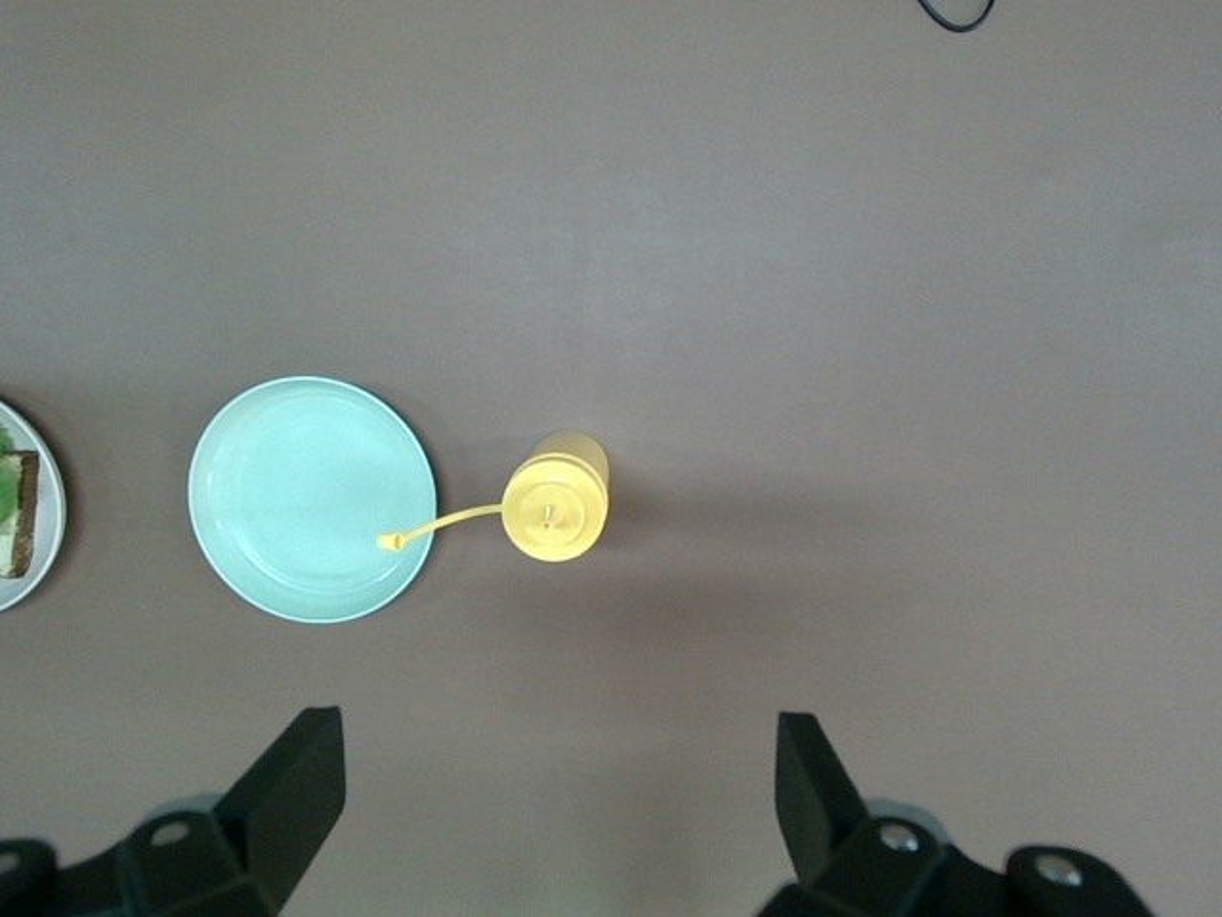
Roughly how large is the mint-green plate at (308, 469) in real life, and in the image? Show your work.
Physical size ≈ 19.6 cm
Edges: (189, 499), (436, 499)
Size in the image = 436 − 189 = 247 px
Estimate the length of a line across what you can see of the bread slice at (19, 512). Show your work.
Physical size ≈ 10.6 cm
Edges: (19, 451), (19, 577)
Size in the image = 577 − 451 = 126 px
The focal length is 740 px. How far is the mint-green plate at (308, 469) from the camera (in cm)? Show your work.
Distance from the camera = focal length × physical size ÷ size in the image = 740 × 19.6 ÷ 247 = 58.7 cm
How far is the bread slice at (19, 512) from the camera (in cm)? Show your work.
Distance from the camera = focal length × physical size ÷ size in the image = 740 × 10.6 ÷ 126 = 62.3 cm
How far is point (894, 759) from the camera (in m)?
0.63
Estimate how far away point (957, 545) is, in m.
0.60
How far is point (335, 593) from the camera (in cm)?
60.5
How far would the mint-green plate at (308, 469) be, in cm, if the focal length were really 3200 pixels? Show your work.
Distance from the camera = focal length × physical size ÷ size in the image = 3200 × 19.6 ÷ 247 = 253.9 cm
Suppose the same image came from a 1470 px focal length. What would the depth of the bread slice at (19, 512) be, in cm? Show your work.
Distance from the camera = focal length × physical size ÷ size in the image = 1470 × 10.6 ÷ 126 = 123.7 cm
